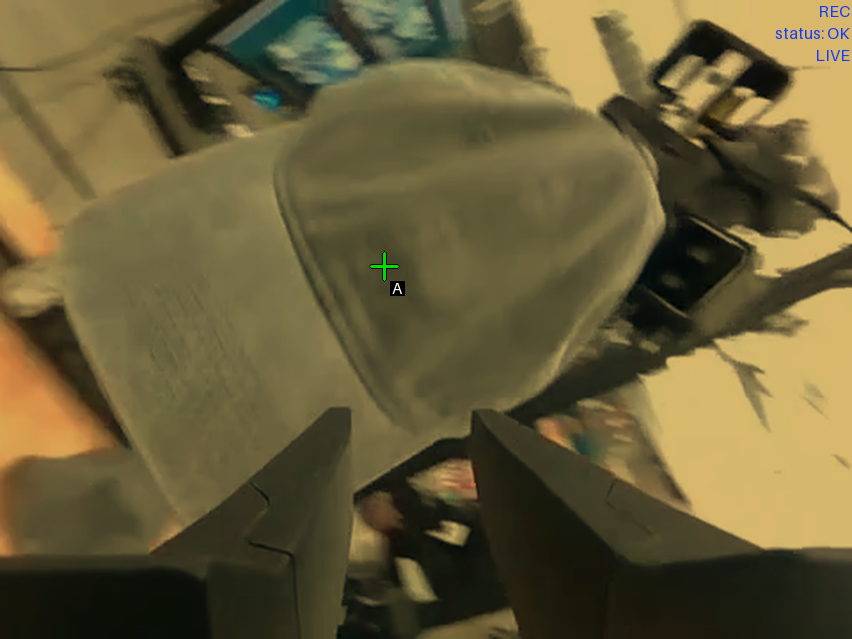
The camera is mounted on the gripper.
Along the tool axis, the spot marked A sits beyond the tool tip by 3.1 inches.
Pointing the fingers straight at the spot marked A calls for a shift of 0.0 inches left and 0.4 inches up.
